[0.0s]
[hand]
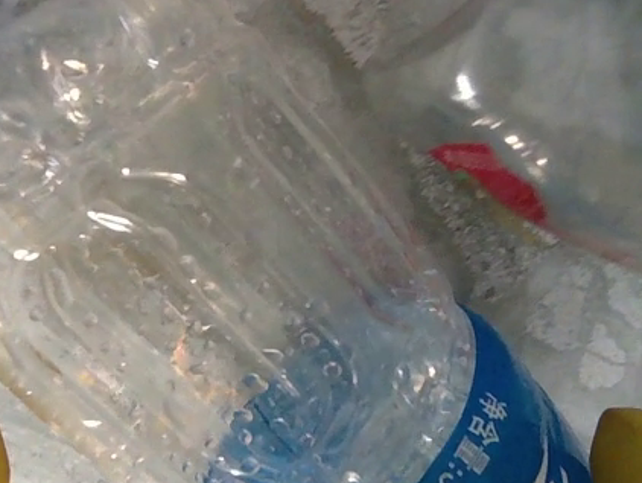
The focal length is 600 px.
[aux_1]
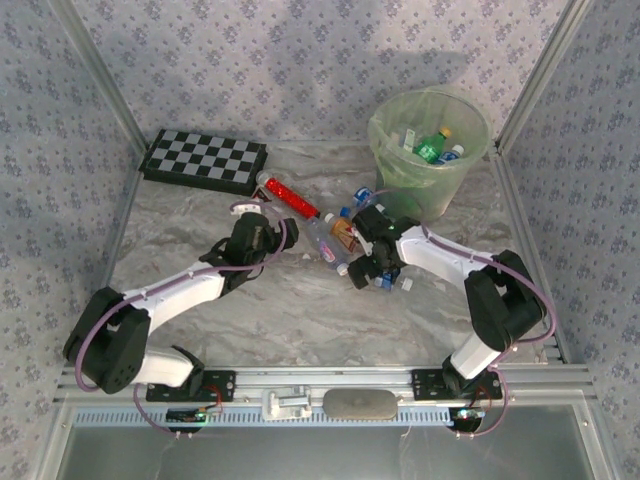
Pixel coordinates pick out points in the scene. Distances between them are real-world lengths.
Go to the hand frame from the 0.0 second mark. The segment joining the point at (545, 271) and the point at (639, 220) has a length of 2.4 cm.
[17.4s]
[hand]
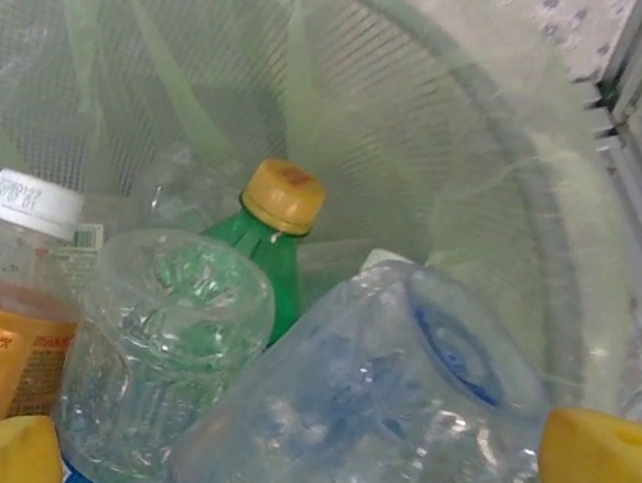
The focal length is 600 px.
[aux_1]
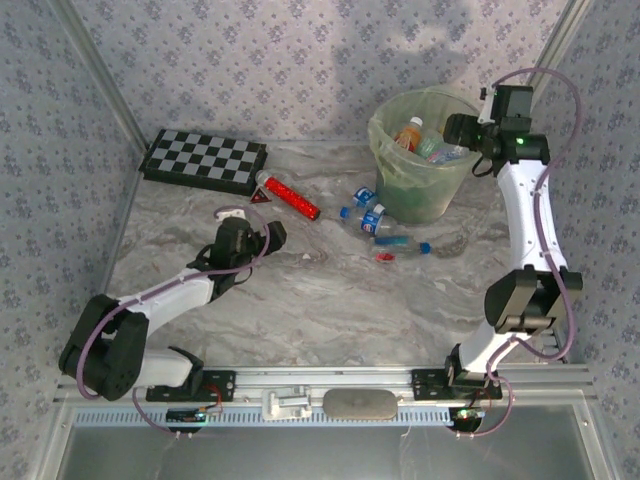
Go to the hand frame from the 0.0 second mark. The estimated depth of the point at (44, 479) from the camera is 13.7 cm.
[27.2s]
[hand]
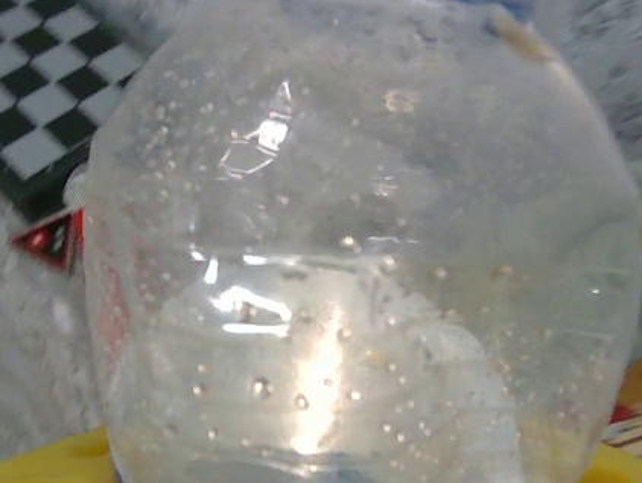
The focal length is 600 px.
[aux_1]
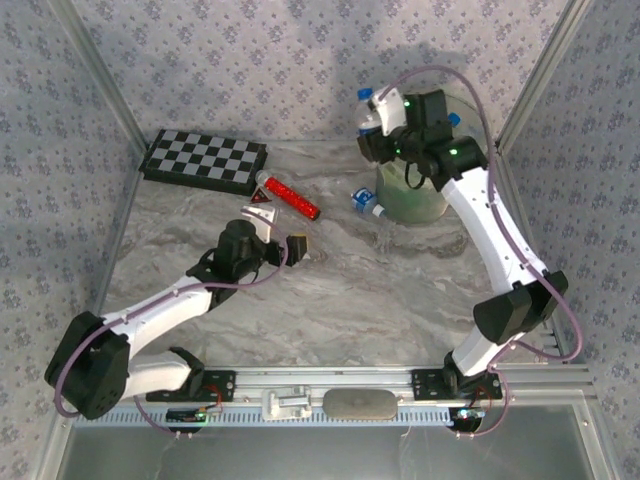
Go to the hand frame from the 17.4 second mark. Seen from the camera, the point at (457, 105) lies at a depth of 17.4 cm.
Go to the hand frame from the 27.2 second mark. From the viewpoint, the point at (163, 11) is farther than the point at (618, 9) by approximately 22.3 cm.
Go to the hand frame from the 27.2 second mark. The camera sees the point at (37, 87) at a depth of 53.9 cm.
